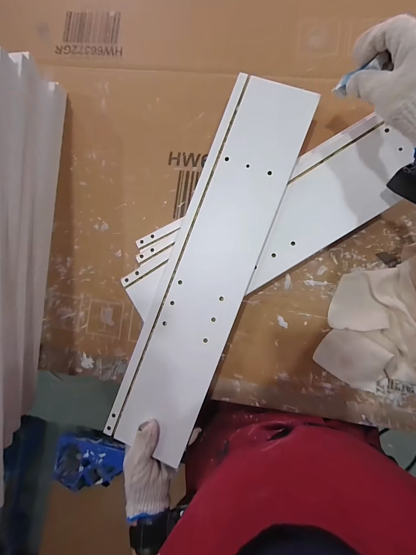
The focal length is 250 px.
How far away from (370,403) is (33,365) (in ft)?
1.75

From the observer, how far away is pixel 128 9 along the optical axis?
43.1cm

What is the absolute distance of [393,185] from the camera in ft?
1.01

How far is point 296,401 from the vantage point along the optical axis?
0.38 meters

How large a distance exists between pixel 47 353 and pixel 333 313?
0.48 m

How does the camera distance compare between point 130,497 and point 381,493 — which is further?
point 130,497

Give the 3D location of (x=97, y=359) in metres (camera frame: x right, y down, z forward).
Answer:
(-0.188, 0.140, 0.422)

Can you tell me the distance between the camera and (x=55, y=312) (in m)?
0.43

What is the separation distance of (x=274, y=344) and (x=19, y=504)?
159.6 centimetres

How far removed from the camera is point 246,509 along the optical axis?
17.6 centimetres

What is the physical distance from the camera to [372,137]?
0.34m

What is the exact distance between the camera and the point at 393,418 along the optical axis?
367 mm

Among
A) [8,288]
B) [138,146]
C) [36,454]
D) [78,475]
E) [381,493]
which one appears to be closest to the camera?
[381,493]

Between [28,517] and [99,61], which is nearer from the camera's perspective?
[99,61]

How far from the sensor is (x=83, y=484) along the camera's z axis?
1.06 metres

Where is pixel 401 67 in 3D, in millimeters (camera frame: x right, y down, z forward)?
(193, -209, 247)

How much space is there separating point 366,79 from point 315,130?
11.2 cm

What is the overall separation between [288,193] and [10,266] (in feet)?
1.31

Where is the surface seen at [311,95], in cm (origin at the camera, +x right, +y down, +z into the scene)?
(13.7, -24.1, 32.9)

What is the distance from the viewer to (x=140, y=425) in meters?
0.35

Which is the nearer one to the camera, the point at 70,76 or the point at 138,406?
the point at 138,406

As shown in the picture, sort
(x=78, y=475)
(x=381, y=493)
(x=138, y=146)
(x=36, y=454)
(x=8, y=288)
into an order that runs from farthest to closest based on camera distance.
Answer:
(x=36, y=454) > (x=78, y=475) > (x=138, y=146) > (x=8, y=288) > (x=381, y=493)

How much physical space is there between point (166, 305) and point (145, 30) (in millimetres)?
477
